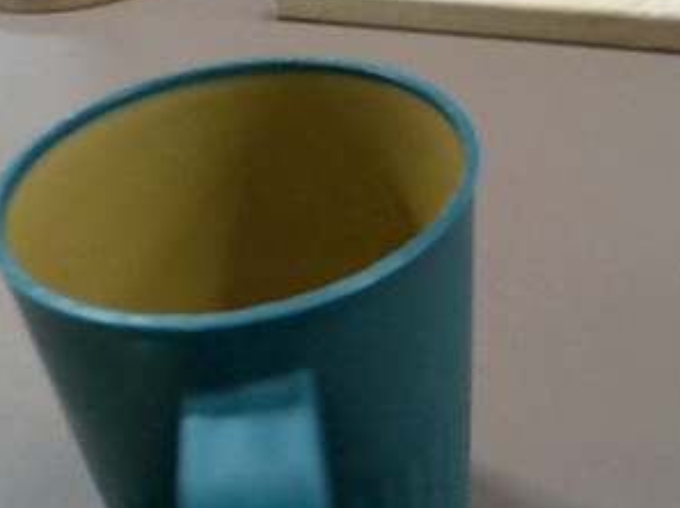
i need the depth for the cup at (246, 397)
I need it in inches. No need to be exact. about 5 inches
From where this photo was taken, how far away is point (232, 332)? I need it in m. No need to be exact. about 0.12 metres
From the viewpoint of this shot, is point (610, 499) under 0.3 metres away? yes
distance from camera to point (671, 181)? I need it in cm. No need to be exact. about 30 centimetres
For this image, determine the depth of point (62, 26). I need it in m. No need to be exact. about 0.48 metres
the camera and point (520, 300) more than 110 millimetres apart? yes
